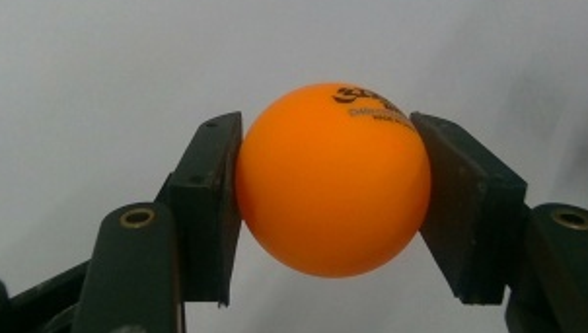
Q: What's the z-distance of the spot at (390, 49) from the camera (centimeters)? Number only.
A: 23.3
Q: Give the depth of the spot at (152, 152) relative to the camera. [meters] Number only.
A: 0.182
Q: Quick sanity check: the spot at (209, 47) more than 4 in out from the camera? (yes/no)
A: yes
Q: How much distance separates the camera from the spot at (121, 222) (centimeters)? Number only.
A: 7.1
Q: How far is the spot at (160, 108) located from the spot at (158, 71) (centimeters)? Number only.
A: 2.2
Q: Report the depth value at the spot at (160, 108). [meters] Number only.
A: 0.193
